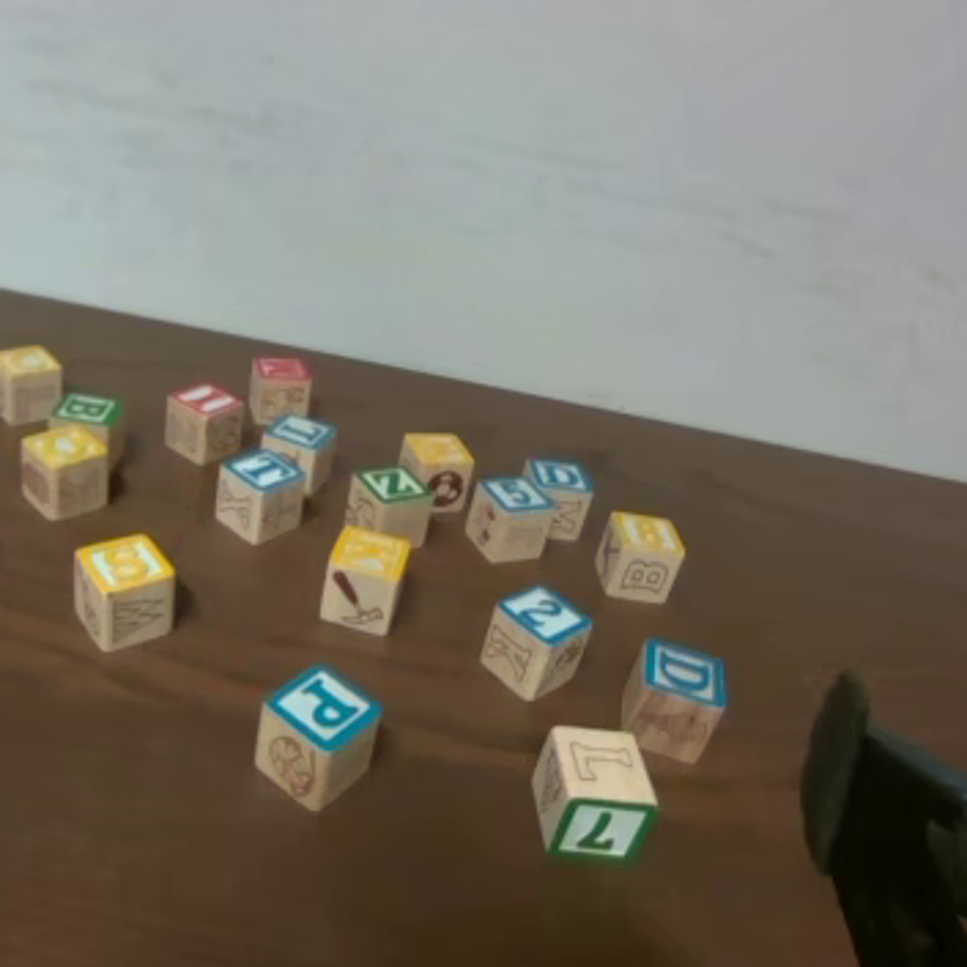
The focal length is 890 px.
| left or right from the jaws to the cube @ column 590, row 776 | Right. |
| fingertip distance (the yellow block @ column 371, row 551) | 11 inches. |
| the cube @ column 590, row 776 along-axis offset from the gripper tips | 6 inches. |
